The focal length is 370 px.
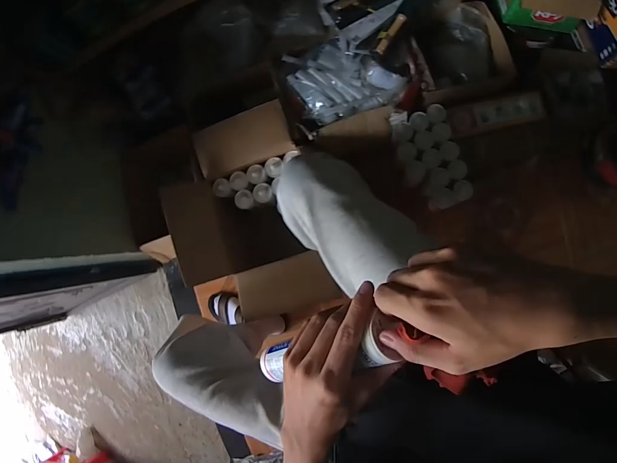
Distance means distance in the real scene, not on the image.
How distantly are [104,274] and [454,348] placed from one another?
0.972m

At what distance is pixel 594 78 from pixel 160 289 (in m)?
1.566

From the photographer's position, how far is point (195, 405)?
22.35 inches

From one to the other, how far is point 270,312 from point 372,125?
508 millimetres

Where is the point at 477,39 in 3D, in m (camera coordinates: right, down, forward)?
(0.448, -0.529, 0.822)

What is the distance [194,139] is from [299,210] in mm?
447

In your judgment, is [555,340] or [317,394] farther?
[317,394]

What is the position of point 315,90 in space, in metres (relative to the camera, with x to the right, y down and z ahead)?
(0.013, -0.330, 0.819)

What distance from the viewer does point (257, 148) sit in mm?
873

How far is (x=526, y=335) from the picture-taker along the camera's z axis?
0.201 metres

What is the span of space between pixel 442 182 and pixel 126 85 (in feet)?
2.635

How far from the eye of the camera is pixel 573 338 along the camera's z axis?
0.625ft

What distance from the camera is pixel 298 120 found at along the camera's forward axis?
0.848m

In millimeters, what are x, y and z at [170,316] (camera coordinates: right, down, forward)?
(-486, 294, 1196)

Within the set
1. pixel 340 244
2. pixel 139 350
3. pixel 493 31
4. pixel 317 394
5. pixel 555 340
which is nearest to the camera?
pixel 555 340

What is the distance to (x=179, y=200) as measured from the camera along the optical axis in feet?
2.685

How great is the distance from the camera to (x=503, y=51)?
759 mm

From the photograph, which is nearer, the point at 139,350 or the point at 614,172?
the point at 614,172

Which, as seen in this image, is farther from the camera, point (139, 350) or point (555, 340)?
point (139, 350)

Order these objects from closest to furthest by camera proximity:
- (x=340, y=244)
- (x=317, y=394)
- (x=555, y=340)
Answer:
(x=555, y=340)
(x=317, y=394)
(x=340, y=244)

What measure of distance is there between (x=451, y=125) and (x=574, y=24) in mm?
490

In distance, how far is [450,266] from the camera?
23.0 cm

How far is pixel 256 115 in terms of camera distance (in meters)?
0.857
